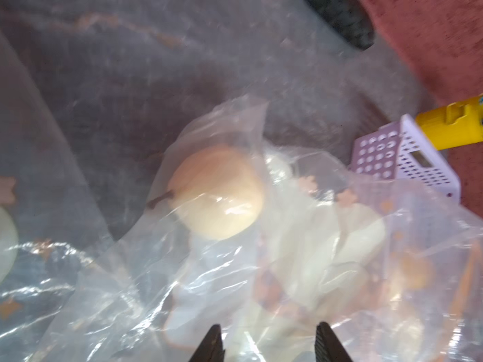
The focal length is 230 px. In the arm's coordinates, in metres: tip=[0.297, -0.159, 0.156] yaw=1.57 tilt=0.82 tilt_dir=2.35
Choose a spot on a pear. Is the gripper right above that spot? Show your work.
Pear: at (217, 194)
Where the gripper would land: (173, 272)
Offset right in the image ≈ 0.010 m
Offset up in the image ≈ 0.062 m
Image right, in the arm's axes = (cos(yaw), sin(yaw)) = (cos(1.57), sin(1.57)) = (0.001, 1.000)
Image up, in the arm's axes = (-sin(yaw), cos(yaw)) = (-1.000, 0.001)
Move = offset right × image right + offset up × image up = 0.010 × (0.001, 1.000) + 0.062 × (-1.000, 0.001) = (-0.062, 0.010) m
Goal = tip + move = (0.297, -0.159) + (-0.062, 0.010) = (0.235, -0.149) m
Distance to move = √((-0.062)² + 0.010²) = 0.063 m
Lined up (within 0.02 m)? 0.063 ≥ 0.02, so no
